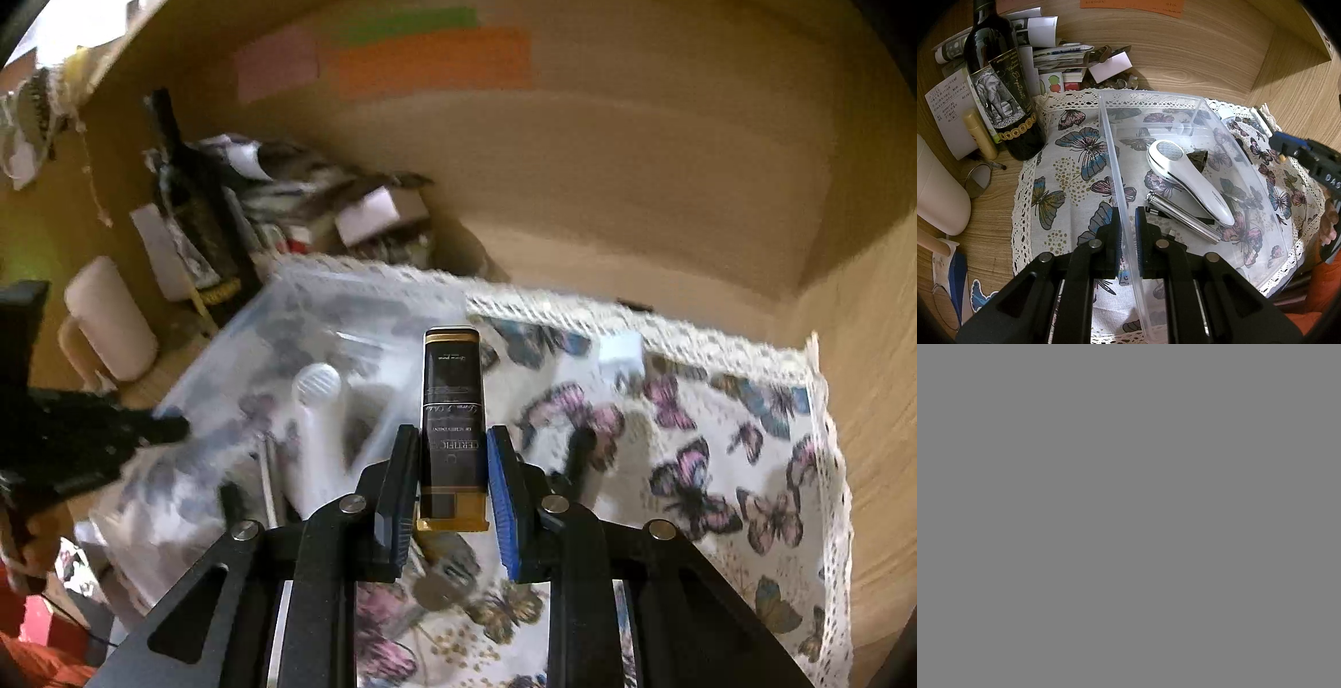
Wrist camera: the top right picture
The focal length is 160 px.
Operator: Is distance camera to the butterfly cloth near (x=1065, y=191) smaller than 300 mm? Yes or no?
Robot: yes
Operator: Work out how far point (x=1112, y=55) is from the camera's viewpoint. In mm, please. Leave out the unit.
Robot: 230
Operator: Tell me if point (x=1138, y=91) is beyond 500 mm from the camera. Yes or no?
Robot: no
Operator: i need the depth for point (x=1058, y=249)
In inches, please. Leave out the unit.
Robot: 6
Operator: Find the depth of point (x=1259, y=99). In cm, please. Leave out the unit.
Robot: 36
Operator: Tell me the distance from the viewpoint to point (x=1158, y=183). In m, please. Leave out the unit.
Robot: 0.21
